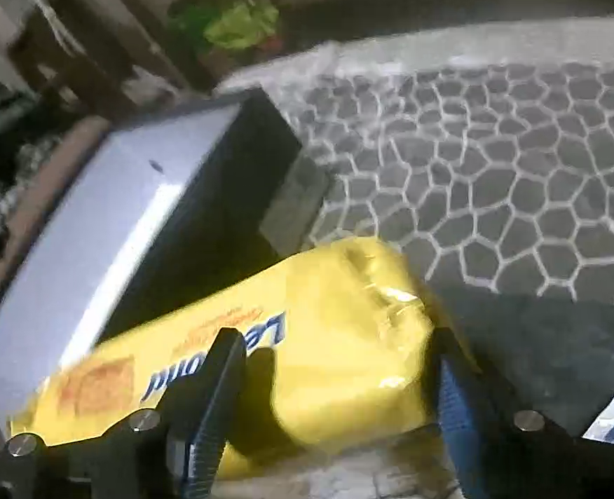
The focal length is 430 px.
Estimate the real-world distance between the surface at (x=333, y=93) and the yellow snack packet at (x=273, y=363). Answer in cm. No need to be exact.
Roughly 42 cm
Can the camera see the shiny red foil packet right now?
No
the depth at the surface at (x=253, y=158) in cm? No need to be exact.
Roughly 31 cm
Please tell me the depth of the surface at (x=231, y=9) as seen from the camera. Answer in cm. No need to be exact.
Roughly 130 cm
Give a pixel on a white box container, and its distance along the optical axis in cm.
(x=118, y=236), 51 cm
